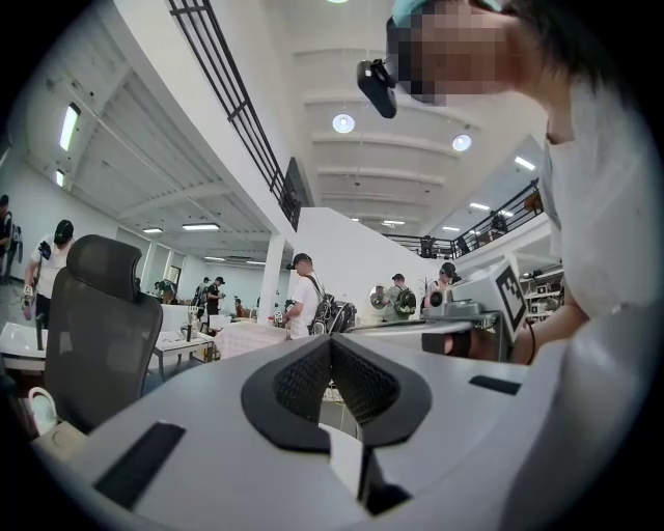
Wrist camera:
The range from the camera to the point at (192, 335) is 3.9 ft.
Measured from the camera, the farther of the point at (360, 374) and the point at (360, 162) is the point at (360, 162).
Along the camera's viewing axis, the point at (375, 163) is 16.3 ft out.
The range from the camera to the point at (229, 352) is 3.9 ft.
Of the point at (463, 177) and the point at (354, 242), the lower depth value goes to the point at (354, 242).
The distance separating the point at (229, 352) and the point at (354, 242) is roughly 11.1 ft.
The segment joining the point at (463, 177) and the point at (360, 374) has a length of 24.4 ft.
